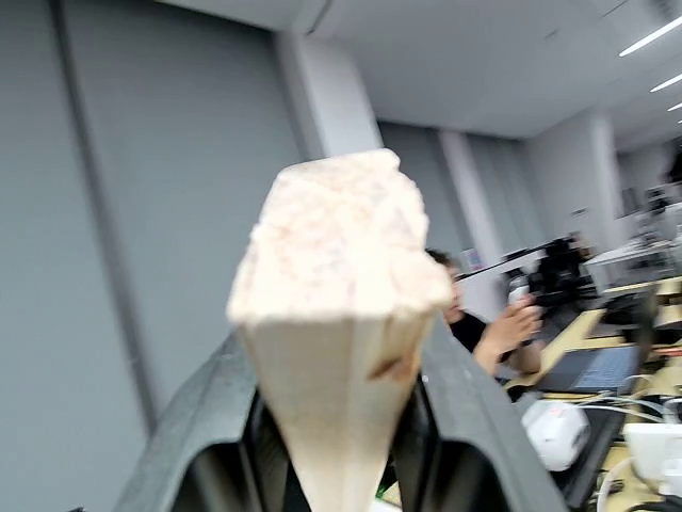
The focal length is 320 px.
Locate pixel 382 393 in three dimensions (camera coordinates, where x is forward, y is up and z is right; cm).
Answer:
(6.0, -2.2, 0.8)

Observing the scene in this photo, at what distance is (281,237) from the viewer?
0.062 m

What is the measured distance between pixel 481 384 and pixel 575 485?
0.659 meters

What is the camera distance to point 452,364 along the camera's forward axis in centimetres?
6.6

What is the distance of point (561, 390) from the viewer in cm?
88.4

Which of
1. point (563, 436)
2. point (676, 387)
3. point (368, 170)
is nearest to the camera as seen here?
point (368, 170)

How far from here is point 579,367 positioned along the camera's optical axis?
0.989m

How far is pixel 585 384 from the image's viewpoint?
0.869 m

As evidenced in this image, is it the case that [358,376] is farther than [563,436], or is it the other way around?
[563,436]

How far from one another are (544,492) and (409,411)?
2.3cm

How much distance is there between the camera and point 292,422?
0.211 ft

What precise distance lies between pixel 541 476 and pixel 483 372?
1.9 centimetres

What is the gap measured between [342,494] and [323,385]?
1.58 inches

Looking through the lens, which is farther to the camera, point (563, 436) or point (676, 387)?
point (676, 387)

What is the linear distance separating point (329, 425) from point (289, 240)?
37mm

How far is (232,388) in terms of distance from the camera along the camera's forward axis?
2.39 inches

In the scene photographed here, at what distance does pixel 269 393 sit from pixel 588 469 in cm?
71.9

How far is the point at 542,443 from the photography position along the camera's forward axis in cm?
53.9

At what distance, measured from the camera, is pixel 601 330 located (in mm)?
1245

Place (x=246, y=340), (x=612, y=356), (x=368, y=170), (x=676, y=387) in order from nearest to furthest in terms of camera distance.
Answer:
(x=246, y=340), (x=368, y=170), (x=676, y=387), (x=612, y=356)

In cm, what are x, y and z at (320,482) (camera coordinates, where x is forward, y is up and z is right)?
(7.7, -4.9, -0.5)

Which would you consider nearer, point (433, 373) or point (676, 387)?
point (433, 373)

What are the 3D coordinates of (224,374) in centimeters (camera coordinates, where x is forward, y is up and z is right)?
(6.3, -2.0, -2.3)
